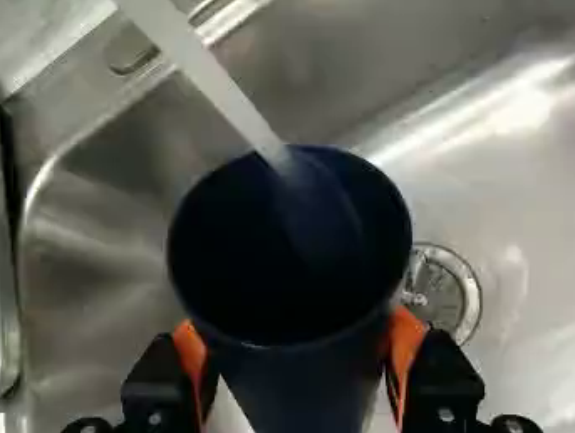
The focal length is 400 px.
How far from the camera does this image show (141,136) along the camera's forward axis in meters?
0.361

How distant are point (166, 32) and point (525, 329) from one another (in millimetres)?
368

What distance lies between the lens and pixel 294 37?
0.328 meters

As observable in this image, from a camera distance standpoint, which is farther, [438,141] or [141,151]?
[438,141]

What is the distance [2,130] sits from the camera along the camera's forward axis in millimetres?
401

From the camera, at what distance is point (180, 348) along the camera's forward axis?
0.148 metres

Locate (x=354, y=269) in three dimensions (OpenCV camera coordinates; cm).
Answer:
(2.7, 2.2, 16.0)

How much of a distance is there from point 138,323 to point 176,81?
226mm

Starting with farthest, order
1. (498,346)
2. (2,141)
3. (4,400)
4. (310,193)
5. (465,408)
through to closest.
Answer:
(2,141), (498,346), (4,400), (310,193), (465,408)

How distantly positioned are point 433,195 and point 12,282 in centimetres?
38.0

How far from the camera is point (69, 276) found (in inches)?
13.67

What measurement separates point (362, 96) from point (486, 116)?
0.128 metres

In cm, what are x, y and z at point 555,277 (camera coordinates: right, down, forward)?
(23.8, 5.5, 34.4)

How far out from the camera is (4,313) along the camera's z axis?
282 mm

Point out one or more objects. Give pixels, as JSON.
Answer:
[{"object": "dark blue cup", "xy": [310, 403]}]

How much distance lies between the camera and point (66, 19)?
384 mm

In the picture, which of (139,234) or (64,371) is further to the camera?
(139,234)

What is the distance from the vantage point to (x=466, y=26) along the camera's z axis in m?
0.355
